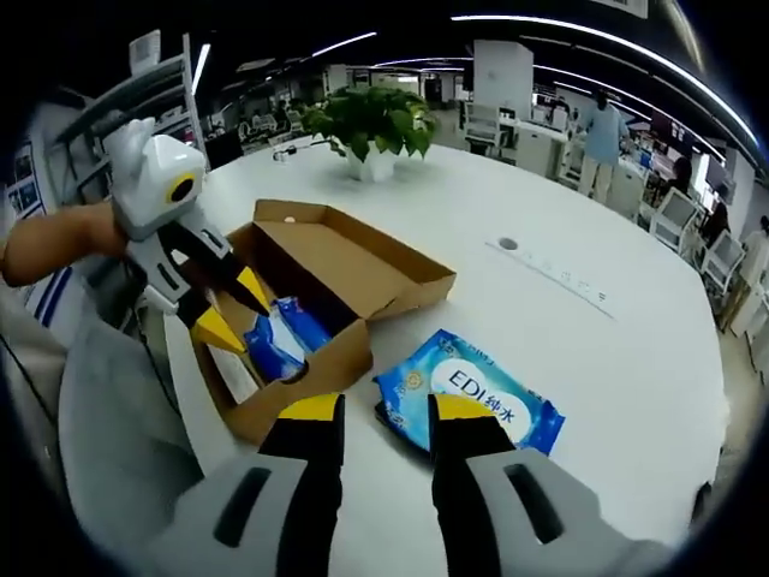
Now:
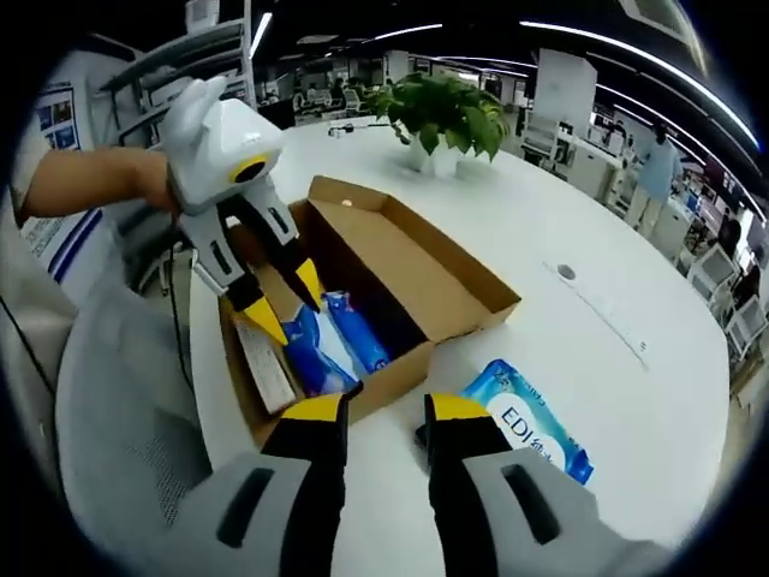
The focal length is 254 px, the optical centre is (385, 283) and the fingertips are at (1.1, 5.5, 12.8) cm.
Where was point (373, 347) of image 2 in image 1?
[322, 338]
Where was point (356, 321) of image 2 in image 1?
[305, 319]
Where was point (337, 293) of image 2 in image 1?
[286, 299]
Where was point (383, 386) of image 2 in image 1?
[330, 365]
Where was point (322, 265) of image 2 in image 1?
[271, 277]
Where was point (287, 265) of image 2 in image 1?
[230, 277]
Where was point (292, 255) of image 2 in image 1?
[232, 269]
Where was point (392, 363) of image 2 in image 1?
[330, 342]
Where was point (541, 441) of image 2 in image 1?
[497, 398]
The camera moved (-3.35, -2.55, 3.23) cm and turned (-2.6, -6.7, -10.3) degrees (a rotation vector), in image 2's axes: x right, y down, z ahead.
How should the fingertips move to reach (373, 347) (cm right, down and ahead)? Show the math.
In image 1: (322, 338)
Lens distortion: small
Without the rotation = (322, 338) rotated by (2.6, 6.7, 10.3) degrees = (346, 316)
Parallax in y = 316 − 347 = -31 px
Pixels from centre = 316 − 283 = 33 px
Depth = (focal length × move down − pixels from centre × move ahead) ÷ parallax = (254 × (-2.55) − 33 × 3.23) ÷ (-31) = (-647.7 − 106.59) ÷ (-31) = -754.29 ÷ (-31) = 24.3 cm
Right of the camera ≈ -1.2 cm
Down from the camera ≈ 6.3 cm
From the fingertips = (right, down, depth) − fingertips = (-1.2, 6.3, 24.3) − (1.1, 5.5, 12.8) = (-2.3, 0.8, 11.5) cm
Between the fingers? no
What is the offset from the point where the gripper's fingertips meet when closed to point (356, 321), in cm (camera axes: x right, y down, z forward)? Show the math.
In image 1: (305, 319)
Lens distortion: small
Without the rotation = (305, 319) rotated by (2.6, 6.7, 10.3) degrees = (333, 295)
Parallax in y = 295 − 321 = -26 px
Pixels from centre = 295 − 283 = 12 px
Depth = (focal length × move down − pixels from centre × move ahead) ÷ parallax = (254 × (-2.55) − 12 × 3.23) ÷ (-26) = (-647.7 − 38.76) ÷ (-26) = -686.46 ÷ (-26) = 26.4 cm
Right of the camera = (x − centre x) × depth ÷ focal length = (356 − 385) × 26.4 ÷ 254 = -3.0 cm
Down from the camera = (y − centre y) × depth ÷ focal length = (321 − 283) × 26.4 ÷ 254 = 3.9 cm
From the fingertips = (right, down, depth) − fingertips = (-3.0, 3.9, 26.4) − (1.1, 5.5, 12.8) = (-4.1, -1.6, 13.6) cm
Between the fingers? no
